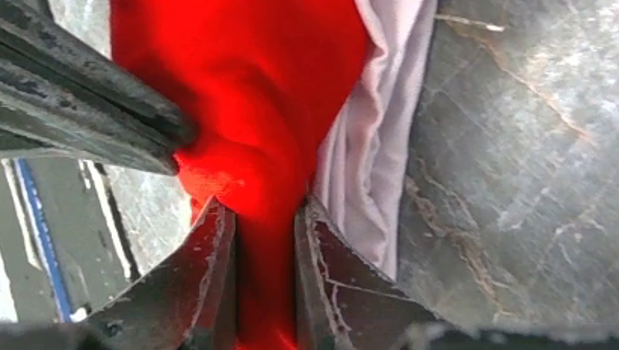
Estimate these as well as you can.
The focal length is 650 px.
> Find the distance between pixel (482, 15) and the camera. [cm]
approximately 14.3 cm
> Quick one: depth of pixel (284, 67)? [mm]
approximately 128 mm
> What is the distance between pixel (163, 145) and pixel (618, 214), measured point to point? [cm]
approximately 8.8 cm
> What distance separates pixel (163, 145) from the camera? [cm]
approximately 12.3 cm
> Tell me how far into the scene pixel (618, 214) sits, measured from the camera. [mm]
approximately 129 mm
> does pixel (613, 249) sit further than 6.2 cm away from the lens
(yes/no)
yes
